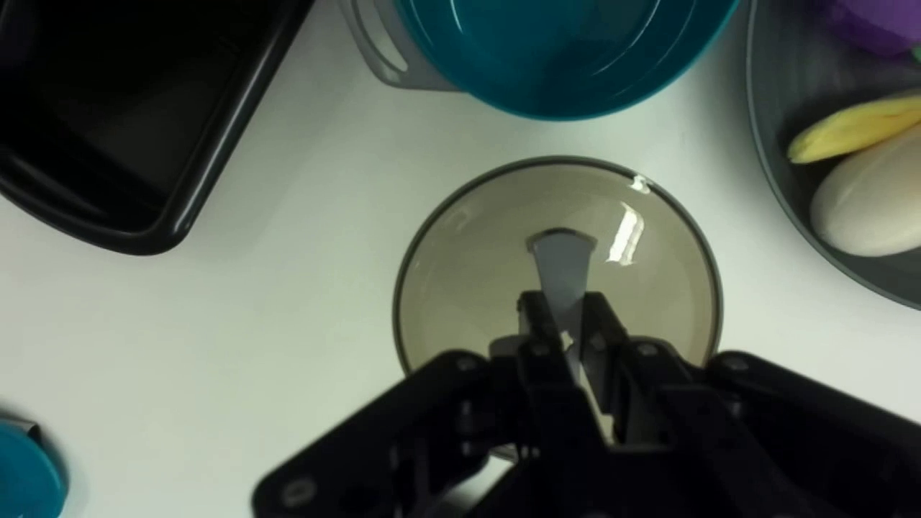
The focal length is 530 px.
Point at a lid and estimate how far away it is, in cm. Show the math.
Position in the image: (468, 270)
Edges: (402, 266), (712, 259)
Apparent span = √((712 - 402)² + (266 - 259)²) = 310 px
Actual span ≈ 10.8 cm
Distance = focal length · actual span / apparent span = 530 · 10.8 / 310 = 18.5 cm
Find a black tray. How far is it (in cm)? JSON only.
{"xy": [135, 76], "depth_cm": 26.0}
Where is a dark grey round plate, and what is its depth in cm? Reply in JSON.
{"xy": [814, 76], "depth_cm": 22.7}
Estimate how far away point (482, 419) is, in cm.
12.1
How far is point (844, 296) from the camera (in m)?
0.271
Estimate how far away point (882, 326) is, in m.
0.274
